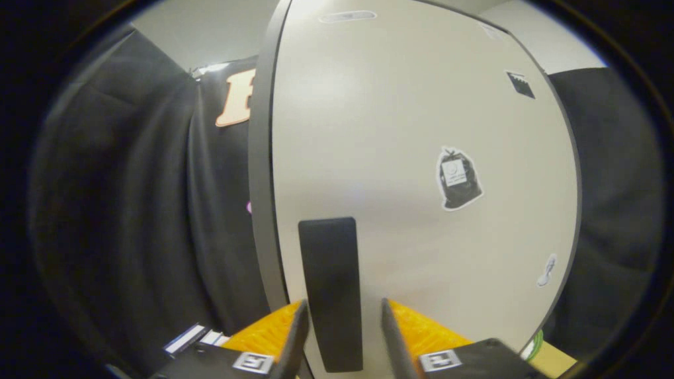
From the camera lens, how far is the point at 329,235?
113mm

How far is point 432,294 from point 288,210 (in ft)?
0.40

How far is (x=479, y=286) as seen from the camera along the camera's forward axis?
0.13m

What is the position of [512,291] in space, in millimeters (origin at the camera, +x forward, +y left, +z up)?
(126, -161, -101)

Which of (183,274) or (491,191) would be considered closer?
(491,191)

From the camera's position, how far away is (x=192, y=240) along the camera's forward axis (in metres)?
0.63

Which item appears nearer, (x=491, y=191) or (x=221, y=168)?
(x=491, y=191)

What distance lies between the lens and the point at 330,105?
0.426 feet

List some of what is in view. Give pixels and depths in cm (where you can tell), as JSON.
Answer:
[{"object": "dark bag-shaped sticker", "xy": [458, 178], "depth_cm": 13.2}, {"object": "small pale sticker", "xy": [547, 270]}, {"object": "shoe cabinet door", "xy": [410, 133], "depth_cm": 13.1}]

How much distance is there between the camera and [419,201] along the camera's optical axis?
0.423 ft

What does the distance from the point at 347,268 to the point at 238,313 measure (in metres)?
0.74

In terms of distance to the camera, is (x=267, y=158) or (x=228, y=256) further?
(x=228, y=256)

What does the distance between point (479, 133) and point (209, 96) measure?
0.97m

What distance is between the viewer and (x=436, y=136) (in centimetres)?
13.2

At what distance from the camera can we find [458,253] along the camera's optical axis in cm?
12.9

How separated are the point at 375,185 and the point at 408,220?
0.03m

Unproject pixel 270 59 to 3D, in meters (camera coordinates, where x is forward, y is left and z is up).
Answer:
(0.131, 0.051, 0.116)

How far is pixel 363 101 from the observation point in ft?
0.43
